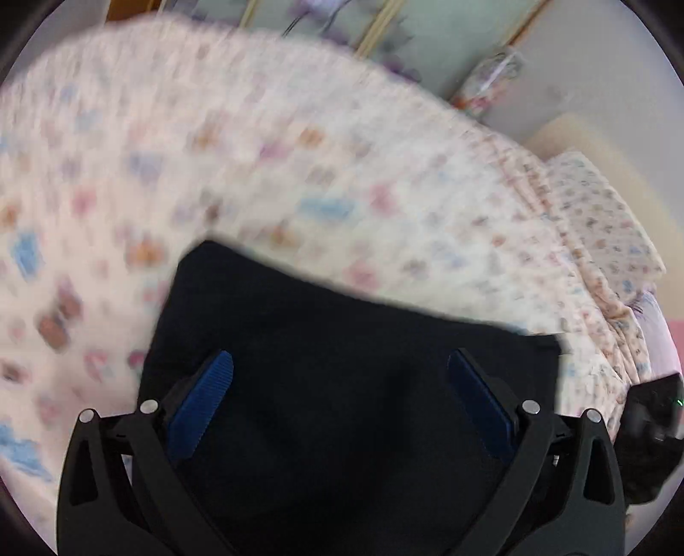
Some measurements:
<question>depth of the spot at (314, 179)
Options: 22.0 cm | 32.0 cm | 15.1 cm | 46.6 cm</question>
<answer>22.0 cm</answer>
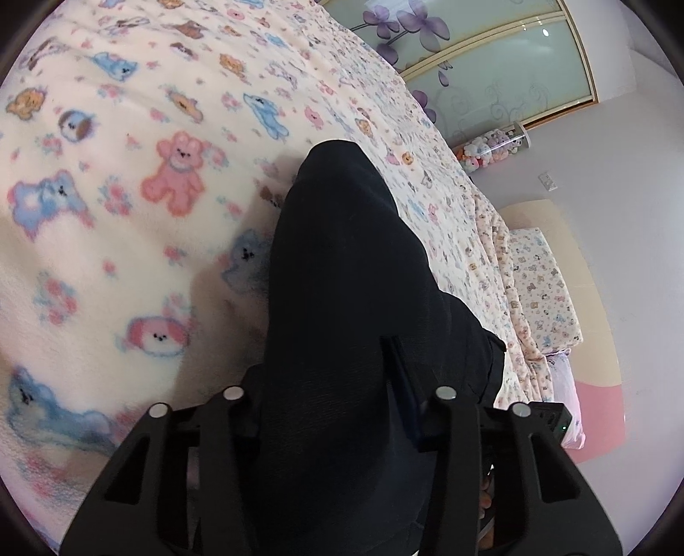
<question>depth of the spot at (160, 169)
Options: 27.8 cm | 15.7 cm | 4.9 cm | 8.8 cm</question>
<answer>8.8 cm</answer>
